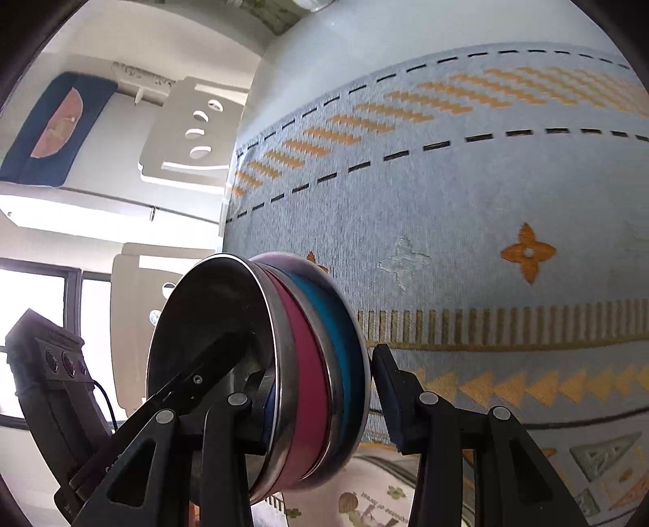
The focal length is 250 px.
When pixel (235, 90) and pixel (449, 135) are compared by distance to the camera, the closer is pixel (449, 135).
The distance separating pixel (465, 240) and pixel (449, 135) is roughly 4 in.
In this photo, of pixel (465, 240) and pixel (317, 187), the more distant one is pixel (317, 187).
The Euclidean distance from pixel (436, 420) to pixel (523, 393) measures 5 in.
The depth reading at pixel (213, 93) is 19 in.
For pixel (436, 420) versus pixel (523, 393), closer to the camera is pixel (436, 420).
